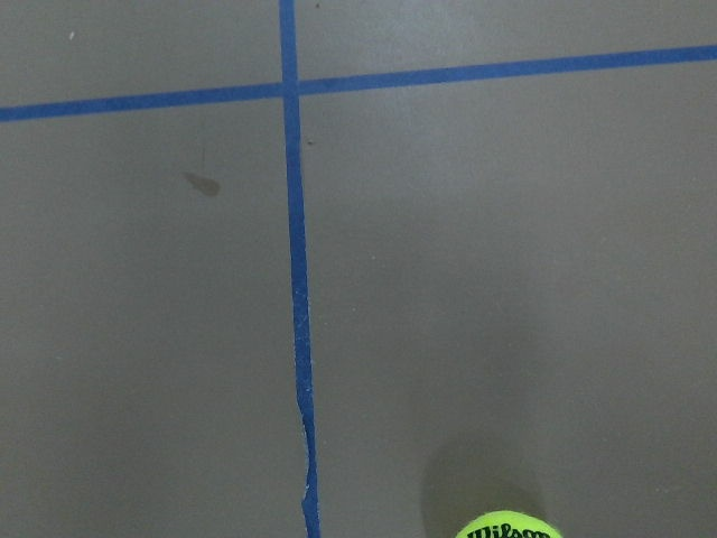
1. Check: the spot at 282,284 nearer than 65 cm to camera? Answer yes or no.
Yes
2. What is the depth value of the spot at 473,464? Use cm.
Around 30.6 cm.
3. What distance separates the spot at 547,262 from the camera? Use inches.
Roughly 12.5 in.
